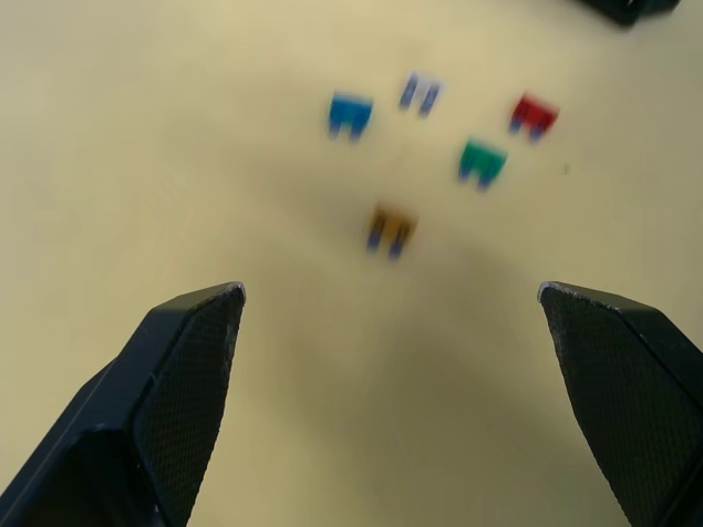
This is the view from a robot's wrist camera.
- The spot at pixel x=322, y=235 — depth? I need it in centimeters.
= 17.8
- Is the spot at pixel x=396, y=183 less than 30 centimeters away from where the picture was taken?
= Yes
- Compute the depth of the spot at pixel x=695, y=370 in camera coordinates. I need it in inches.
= 2.5
